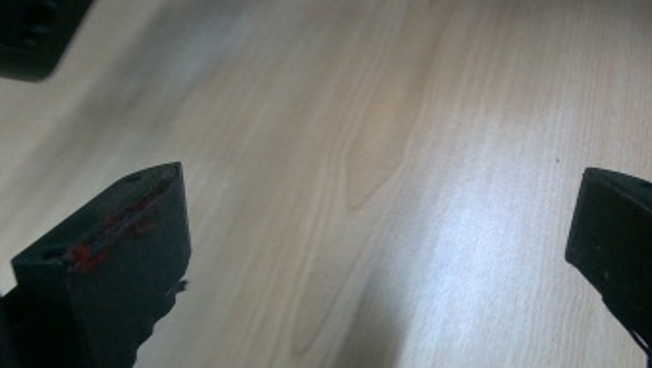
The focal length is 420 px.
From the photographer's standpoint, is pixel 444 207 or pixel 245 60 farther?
pixel 245 60

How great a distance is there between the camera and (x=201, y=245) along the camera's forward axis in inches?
6.41

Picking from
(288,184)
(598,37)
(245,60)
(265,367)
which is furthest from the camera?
(598,37)

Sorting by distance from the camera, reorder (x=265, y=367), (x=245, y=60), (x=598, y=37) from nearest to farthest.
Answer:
(x=265, y=367) < (x=245, y=60) < (x=598, y=37)

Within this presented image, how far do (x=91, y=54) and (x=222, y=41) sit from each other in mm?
59

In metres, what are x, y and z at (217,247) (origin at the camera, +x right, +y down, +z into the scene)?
(-0.042, 0.024, 0.163)

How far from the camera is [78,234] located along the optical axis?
0.063 m

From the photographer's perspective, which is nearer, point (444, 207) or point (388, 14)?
point (444, 207)

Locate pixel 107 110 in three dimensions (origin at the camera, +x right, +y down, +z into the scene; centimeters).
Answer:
(-9.5, -3.2, 18.2)

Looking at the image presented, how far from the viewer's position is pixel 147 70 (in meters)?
0.192

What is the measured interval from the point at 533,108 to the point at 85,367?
0.662ft

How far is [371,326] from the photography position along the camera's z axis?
0.510 ft

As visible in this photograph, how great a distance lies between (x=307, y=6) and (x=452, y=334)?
0.552ft

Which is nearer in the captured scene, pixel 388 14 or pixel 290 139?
pixel 290 139

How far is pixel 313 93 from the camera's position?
19.3cm

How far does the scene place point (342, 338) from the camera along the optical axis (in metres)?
0.153

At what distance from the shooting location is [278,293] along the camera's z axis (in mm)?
158

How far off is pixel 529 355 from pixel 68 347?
152mm

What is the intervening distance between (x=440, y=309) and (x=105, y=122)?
0.158 meters

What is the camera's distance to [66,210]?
6.47 inches

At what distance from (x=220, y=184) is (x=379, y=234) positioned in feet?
0.221

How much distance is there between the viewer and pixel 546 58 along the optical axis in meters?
0.211

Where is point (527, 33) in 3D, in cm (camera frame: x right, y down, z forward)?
(10.8, -8.0, 21.7)
